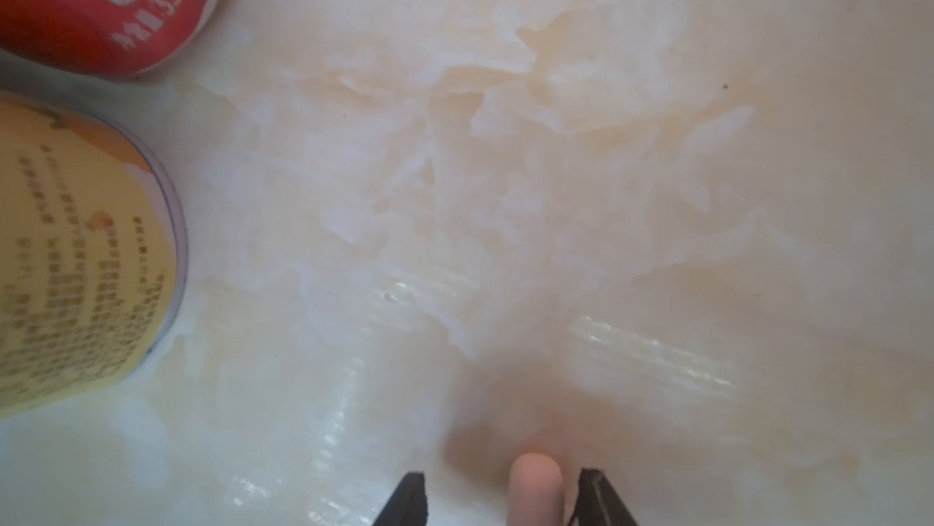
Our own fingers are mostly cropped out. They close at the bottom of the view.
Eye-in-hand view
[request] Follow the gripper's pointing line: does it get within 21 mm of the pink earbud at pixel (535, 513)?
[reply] Yep.
